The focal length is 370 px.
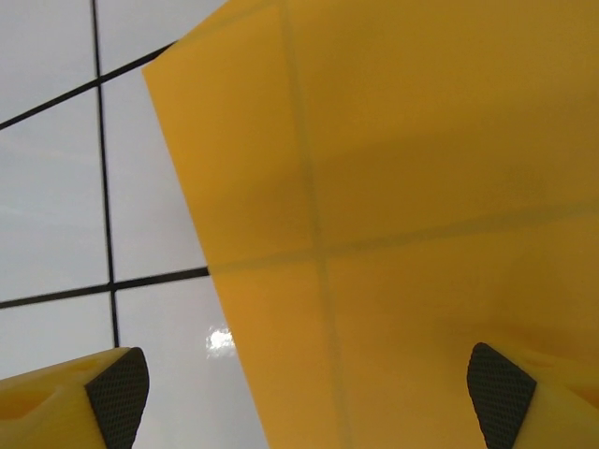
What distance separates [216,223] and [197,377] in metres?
0.060

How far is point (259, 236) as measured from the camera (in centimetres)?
13.7

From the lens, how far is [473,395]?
0.091 metres

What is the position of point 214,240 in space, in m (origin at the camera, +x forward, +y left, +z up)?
(0.144, 0.033, -0.005)

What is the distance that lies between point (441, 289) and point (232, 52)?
0.119m

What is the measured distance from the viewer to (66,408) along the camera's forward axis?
0.064m

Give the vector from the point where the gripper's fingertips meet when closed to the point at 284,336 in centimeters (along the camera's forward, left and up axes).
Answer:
(3.7, 0.7, -0.4)

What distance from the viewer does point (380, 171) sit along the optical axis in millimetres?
121

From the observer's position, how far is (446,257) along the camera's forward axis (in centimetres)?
11.1

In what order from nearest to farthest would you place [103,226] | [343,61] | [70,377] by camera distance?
[70,377] → [343,61] → [103,226]

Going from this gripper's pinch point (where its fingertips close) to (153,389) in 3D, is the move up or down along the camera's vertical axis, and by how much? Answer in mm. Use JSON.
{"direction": "down", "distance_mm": 32}

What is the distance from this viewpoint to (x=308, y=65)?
0.440 feet

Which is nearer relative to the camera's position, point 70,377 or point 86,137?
point 70,377

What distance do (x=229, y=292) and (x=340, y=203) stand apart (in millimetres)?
54

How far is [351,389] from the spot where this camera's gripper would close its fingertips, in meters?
0.035

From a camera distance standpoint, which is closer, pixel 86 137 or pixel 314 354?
pixel 314 354

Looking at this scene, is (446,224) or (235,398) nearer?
(446,224)

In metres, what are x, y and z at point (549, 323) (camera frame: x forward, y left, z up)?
(0.100, -0.068, -0.026)

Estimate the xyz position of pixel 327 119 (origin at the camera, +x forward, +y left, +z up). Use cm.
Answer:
(13.0, -1.0, 3.8)

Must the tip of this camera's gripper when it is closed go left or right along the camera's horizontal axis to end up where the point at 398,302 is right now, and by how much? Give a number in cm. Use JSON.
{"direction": "right", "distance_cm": 2.9}

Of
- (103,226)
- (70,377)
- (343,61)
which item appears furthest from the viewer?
(103,226)

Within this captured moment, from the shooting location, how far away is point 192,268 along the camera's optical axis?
0.484ft

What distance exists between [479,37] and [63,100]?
7.56 inches

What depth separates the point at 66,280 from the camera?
0.176m

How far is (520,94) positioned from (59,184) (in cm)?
20.1

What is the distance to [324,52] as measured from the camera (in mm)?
132
